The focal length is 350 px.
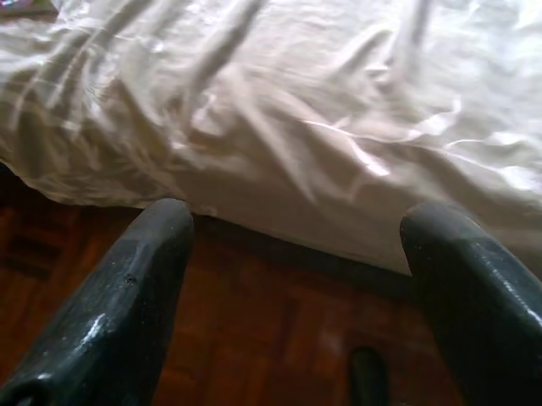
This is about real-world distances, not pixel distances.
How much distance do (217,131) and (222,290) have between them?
0.586 m

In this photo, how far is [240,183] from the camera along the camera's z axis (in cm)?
35.4

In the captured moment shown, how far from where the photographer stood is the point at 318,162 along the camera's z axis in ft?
1.069

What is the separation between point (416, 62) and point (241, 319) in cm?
68.4

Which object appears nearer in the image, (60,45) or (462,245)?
(462,245)

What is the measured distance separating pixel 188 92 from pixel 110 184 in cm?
16.6

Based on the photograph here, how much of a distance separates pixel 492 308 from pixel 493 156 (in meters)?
0.298

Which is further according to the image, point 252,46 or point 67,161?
point 67,161

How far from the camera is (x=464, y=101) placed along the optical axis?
0.325 meters

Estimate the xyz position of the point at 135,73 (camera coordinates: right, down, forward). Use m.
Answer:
(-0.145, -0.138, 0.357)

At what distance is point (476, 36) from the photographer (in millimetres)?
350

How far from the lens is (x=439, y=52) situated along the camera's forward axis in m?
0.344

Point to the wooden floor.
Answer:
(254, 338)

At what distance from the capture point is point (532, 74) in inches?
13.09

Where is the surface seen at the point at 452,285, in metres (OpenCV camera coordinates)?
(0.040, 0.018, 0.075)

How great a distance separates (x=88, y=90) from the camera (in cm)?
36.3

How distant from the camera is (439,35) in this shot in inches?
13.83

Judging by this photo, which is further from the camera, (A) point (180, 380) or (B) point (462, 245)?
(A) point (180, 380)
